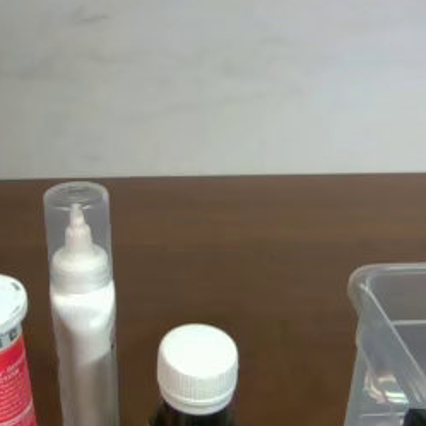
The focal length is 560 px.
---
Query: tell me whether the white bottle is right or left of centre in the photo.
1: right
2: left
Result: 2
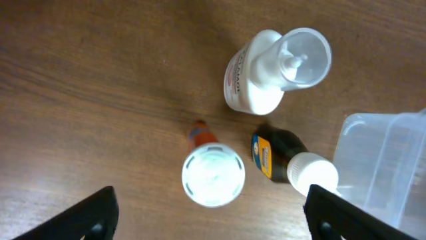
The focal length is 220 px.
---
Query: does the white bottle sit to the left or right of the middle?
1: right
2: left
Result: 1
